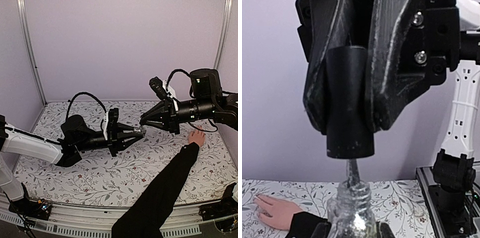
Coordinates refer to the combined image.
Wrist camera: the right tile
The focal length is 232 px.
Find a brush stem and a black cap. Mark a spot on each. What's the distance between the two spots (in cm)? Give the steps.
Brush stem: at (352, 172), depth ≈ 7.9 cm
Black cap: at (350, 106), depth ≈ 7.0 cm
Gap in the image plane ≈ 2.2 cm
Depth gap = 7.9 - 7.0 = 0.9 cm
Straight-line distance = sqrt(gap in the image plane^2 + depth gap^2) = sqrt(2.2^2 + 0.9^2) = 2.4 cm
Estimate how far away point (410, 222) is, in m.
0.46
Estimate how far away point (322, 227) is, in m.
0.09
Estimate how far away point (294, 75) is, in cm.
64.6
